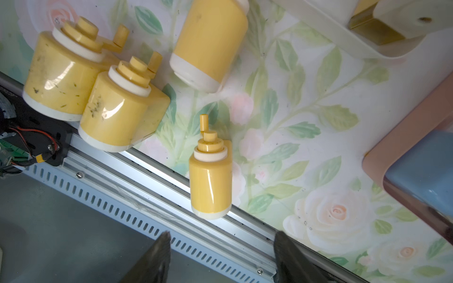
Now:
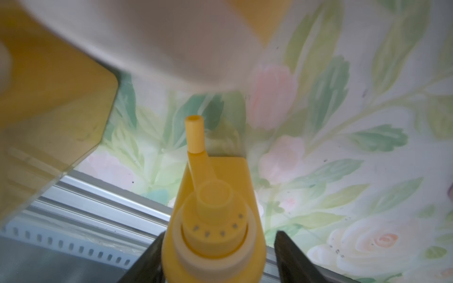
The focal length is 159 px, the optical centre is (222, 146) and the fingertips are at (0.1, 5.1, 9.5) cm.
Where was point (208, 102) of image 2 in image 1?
[211, 109]
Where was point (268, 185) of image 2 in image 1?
[246, 161]
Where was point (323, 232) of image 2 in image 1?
[290, 202]
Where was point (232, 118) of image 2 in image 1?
[222, 118]
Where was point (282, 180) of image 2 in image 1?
[254, 157]
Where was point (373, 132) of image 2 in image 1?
[299, 126]
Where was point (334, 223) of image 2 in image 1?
[295, 194]
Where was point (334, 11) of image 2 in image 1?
[263, 70]
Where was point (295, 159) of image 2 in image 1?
[259, 143]
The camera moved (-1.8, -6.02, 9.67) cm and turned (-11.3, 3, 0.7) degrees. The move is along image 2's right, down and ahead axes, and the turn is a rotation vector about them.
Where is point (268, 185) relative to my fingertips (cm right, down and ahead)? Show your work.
Same point in image 1: (246, 161)
Lens distortion: small
Corrected for the turn = (246, 161) rotated by (11.3, -3, -0.7) degrees = (238, 129)
Disparity in y = 129 - 185 = -56 px
Pixels from centre = 129 - 146 = -17 px
Depth = (focal length · move down - pixels from centre · move ahead) / disparity = (159 · (-6.02) - (-17) · 9.67) / (-56) = (-957.18 - (-164.39)) / (-56) = -792.79 / (-56) = 14.2 cm
Right of the camera ≈ 4.1 cm
Down from the camera ≈ 3.2 cm
From the fingertips = (right, down, depth) - fingertips = (4.1, 3.2, 14.2) - (0.1, 5.1, 9.5) = (4.0, -1.9, 4.7) cm
Would the fingertips close on that exact spot? no
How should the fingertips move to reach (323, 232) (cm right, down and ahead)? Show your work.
Same point in image 1: (290, 202)
Lens distortion: small
Corrected for the turn = (290, 202) rotated by (11.3, -3, -0.7) degrees = (278, 167)
Disparity in y = 167 - 232 = -65 px
Pixels from centre = 167 - 146 = 21 px
Depth = (focal length · move down - pixels from centre · move ahead) / disparity = (159 · (-6.02) - 21 · 9.67) / (-65) = (-957.18 - 203.07) / (-65) = -1160.25 / (-65) = 17.9 cm
Right of the camera ≈ 11.5 cm
Down from the camera ≈ 9.1 cm
From the fingertips = (right, down, depth) - fingertips = (11.5, 9.1, 17.9) - (0.1, 5.1, 9.5) = (11.4, 4.0, 8.4) cm
Would the fingertips close on that exact spot? no
